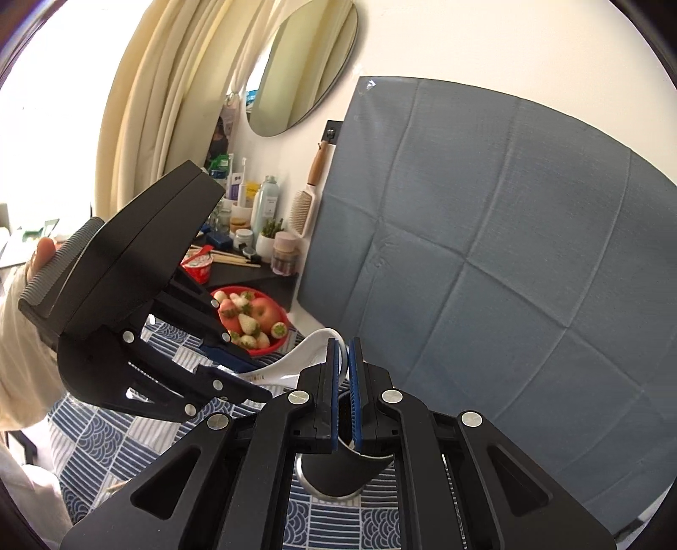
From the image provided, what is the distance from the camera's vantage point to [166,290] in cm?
15.0

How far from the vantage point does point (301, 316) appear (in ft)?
2.39

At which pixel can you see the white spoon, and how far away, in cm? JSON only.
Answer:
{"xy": [296, 360], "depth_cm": 16.0}

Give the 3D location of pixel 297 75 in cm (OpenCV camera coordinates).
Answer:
(-12.4, -64.4, 61.9)

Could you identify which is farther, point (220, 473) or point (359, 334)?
point (359, 334)

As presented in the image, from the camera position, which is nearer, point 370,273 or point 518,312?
point 518,312

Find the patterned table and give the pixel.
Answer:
[106, 432]

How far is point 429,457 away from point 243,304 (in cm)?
45.7

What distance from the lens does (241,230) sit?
75.1 cm

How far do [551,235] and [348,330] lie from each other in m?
0.47

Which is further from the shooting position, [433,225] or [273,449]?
[433,225]

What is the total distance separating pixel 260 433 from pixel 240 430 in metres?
0.01

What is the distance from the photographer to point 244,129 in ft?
2.88

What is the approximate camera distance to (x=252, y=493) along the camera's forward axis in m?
0.04

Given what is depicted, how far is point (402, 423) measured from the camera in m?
0.07

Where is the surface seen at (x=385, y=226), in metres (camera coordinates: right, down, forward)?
(0.093, -0.107, 0.497)

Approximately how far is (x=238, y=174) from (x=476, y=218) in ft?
2.54

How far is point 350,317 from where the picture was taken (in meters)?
0.59

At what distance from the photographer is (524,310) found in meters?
0.32
